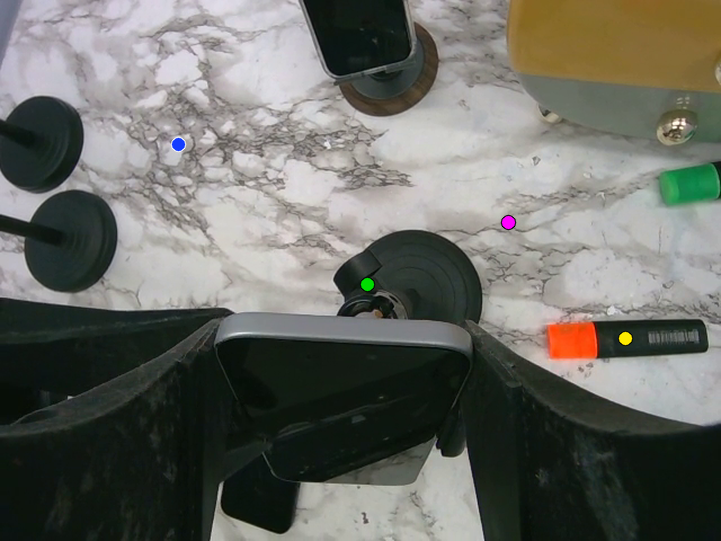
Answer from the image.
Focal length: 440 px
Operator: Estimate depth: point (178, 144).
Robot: roughly 46.0 cm
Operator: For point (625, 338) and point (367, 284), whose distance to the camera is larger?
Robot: point (625, 338)
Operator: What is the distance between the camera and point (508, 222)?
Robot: roughly 36.3 cm
